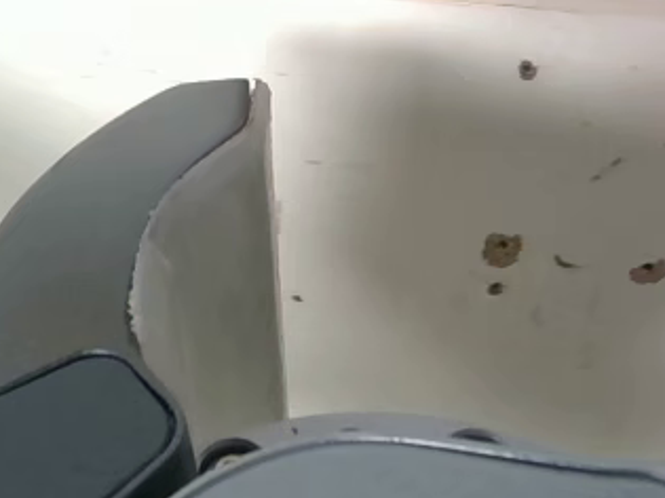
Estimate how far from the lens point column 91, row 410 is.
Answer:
7.0 centimeters
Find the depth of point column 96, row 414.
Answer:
6.9 centimeters
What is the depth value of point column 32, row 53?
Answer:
21.9 centimeters
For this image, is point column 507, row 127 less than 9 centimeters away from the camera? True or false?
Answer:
false
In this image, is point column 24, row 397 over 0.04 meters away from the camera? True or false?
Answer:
true
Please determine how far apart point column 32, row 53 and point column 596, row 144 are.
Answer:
15.2 centimeters
